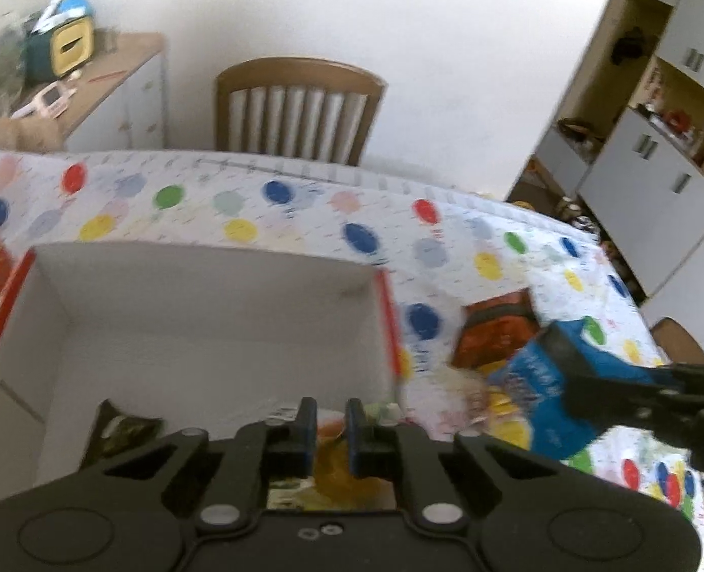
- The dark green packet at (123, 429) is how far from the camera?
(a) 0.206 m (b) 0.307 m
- (a)
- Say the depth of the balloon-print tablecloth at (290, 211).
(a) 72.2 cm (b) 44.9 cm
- (b)
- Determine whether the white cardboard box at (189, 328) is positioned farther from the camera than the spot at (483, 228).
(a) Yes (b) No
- (b)
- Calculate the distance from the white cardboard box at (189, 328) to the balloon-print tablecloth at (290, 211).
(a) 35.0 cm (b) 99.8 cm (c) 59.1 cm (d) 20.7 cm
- (d)
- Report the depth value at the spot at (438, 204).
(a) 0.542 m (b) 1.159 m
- (a)
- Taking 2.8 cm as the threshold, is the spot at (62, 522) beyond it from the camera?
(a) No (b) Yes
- (b)
